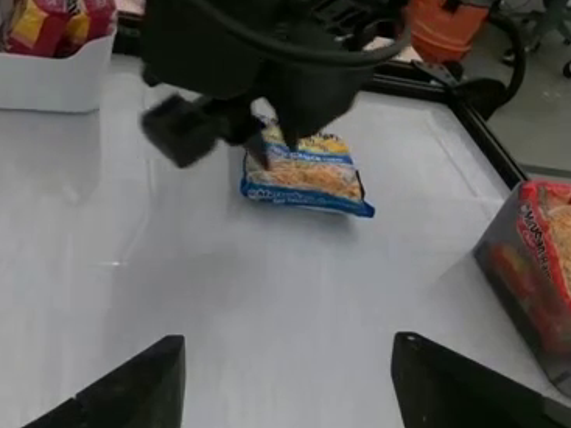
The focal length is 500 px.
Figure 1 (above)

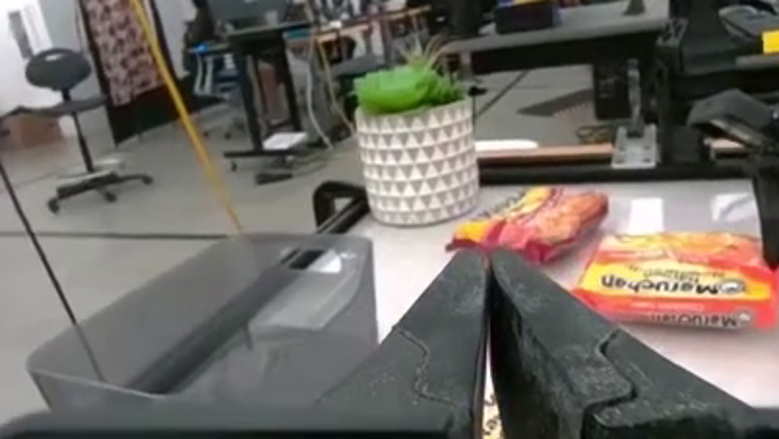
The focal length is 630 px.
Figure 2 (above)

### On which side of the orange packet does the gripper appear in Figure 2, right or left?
left

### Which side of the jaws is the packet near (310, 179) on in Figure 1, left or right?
right

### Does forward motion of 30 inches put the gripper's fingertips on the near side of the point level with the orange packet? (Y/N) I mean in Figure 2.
N.

